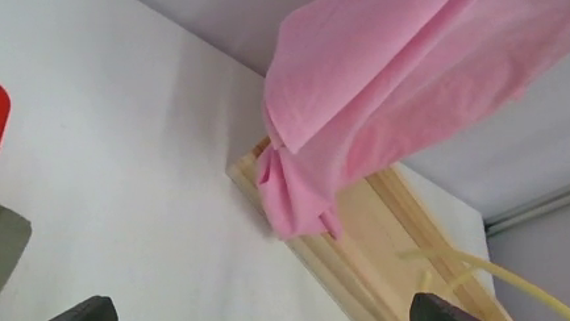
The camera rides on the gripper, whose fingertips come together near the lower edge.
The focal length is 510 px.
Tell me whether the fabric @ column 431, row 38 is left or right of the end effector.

right

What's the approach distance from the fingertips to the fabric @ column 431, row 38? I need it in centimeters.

27.7 centimeters

